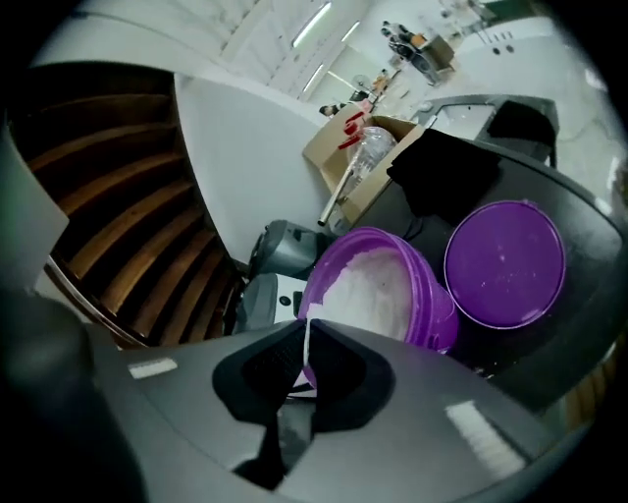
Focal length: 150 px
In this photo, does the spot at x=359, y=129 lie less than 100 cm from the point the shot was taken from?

yes

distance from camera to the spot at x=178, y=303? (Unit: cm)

Approximately 98.2 cm.

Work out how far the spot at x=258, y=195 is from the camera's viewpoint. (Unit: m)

Maybe 1.313 m.

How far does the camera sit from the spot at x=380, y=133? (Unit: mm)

It's 511 mm away.

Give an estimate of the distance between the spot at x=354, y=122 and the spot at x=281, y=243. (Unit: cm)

~82.8 cm

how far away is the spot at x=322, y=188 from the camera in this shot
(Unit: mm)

Somewhere near 1332 mm.

